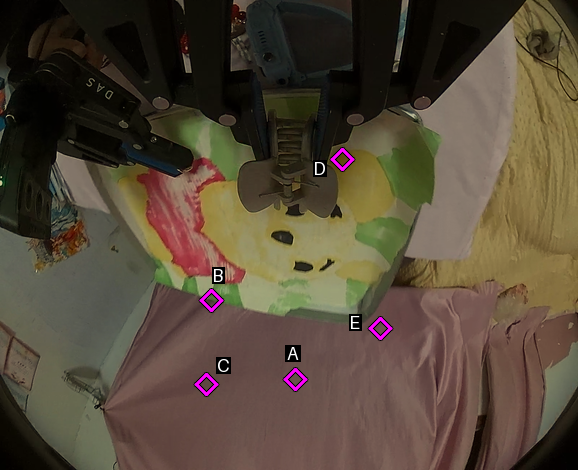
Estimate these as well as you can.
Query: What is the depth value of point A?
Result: 65.6 centimeters
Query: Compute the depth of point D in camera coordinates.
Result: 15.0 centimeters
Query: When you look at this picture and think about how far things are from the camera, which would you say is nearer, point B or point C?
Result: point C
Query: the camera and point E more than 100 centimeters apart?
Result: no
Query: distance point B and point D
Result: 97.2 centimeters
